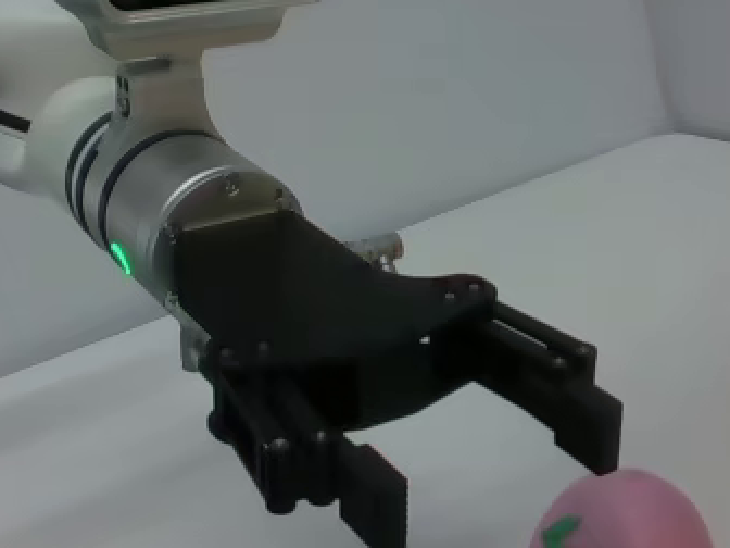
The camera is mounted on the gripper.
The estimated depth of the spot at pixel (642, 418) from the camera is 0.593 m.
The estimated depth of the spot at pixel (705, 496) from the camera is 0.518 m.
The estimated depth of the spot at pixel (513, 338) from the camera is 0.395 m.
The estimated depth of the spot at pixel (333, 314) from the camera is 0.396 m.
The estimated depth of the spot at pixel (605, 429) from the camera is 0.377 m.
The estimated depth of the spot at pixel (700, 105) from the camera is 0.983 m.
